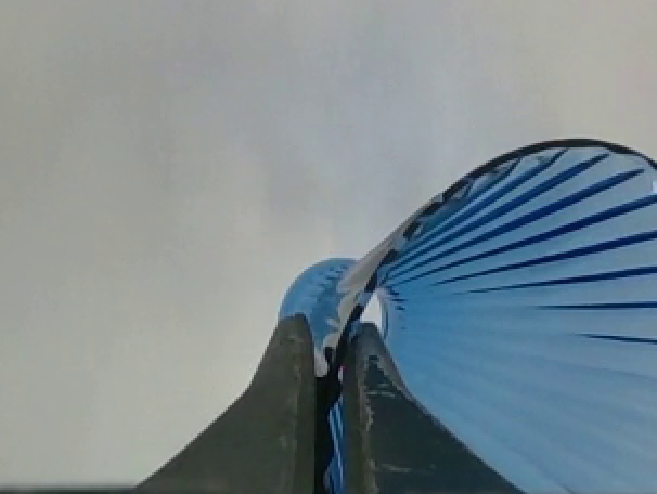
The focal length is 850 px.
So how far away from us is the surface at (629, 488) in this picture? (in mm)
Roughly 168 millimetres
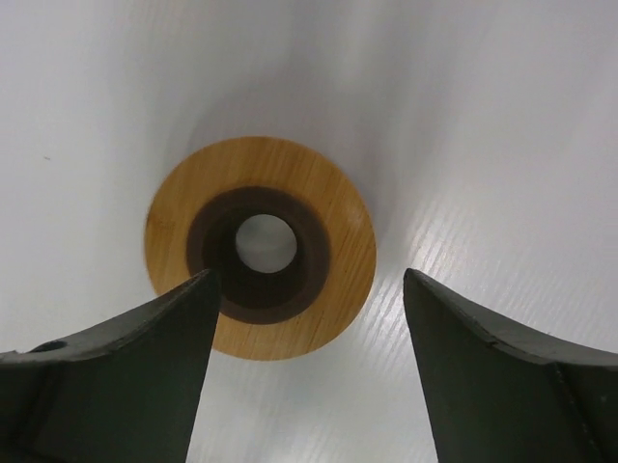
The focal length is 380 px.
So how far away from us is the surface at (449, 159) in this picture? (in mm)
Roughly 168 millimetres
